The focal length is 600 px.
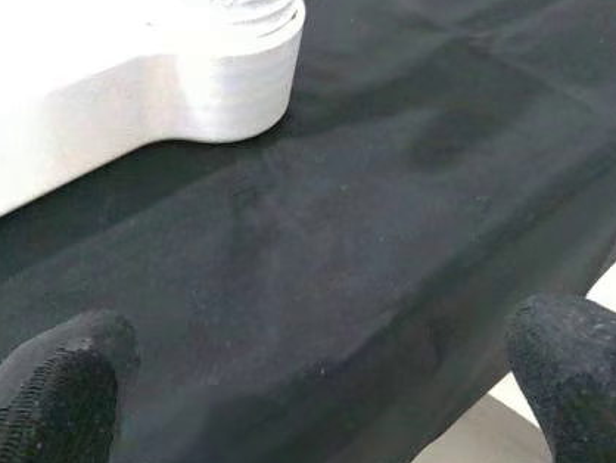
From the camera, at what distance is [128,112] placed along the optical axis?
240 millimetres

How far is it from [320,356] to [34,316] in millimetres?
100

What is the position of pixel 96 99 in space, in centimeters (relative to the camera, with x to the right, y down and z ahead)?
(-8.0, -5.0, 22.7)

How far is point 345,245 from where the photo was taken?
241 millimetres

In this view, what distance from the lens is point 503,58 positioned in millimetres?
344

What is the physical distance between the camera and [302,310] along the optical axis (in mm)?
218

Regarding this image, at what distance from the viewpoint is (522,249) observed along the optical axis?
26.4 cm

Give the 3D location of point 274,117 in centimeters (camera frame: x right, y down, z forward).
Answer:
(-1.5, -5.0, 26.9)

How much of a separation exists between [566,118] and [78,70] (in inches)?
9.35

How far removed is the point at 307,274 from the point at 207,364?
0.053m

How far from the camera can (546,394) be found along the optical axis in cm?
8.9

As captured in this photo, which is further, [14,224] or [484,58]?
[484,58]

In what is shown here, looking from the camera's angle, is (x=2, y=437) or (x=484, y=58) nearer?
(x=2, y=437)

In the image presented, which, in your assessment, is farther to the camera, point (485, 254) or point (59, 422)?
point (485, 254)

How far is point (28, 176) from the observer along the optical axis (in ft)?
0.736

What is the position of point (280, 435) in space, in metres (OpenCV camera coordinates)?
(-0.009, 0.068, 0.196)

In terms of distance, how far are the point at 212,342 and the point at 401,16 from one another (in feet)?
0.789

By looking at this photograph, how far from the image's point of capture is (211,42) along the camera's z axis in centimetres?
22.3

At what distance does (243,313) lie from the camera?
0.700 ft

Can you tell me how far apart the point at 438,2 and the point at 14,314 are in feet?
0.987

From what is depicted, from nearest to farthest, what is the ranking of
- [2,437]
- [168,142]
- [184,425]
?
1. [2,437]
2. [184,425]
3. [168,142]

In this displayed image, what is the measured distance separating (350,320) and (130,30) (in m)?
0.141

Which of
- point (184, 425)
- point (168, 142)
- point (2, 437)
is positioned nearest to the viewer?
point (2, 437)
